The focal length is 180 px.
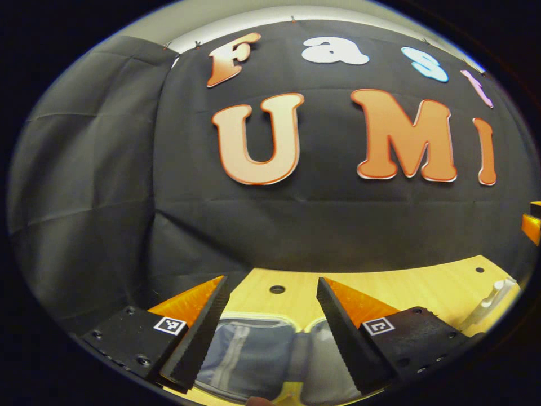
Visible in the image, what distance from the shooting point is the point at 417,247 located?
49.1cm

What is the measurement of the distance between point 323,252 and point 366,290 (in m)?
0.230

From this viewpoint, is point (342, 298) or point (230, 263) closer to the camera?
point (342, 298)

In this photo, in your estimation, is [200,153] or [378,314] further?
[200,153]

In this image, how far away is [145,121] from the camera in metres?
0.570

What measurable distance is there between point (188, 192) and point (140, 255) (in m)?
0.377

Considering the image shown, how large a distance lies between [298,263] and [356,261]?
0.223 metres

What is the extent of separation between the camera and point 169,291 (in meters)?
0.661

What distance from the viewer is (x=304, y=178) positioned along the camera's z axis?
0.552 metres

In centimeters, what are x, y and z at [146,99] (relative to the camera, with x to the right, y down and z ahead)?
(-56.3, -53.6, 54.0)

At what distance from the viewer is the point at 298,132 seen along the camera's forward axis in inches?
20.55

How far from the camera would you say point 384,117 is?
1.391ft

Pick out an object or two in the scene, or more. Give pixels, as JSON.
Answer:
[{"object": "open suitcase", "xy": [252, 355]}]

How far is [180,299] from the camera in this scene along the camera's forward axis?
96 millimetres

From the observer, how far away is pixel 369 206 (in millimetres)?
514

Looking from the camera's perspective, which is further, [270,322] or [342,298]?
[270,322]

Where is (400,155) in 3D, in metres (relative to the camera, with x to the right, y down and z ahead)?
(0.406, -0.172, 0.438)

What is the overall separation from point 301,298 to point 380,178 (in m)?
0.501
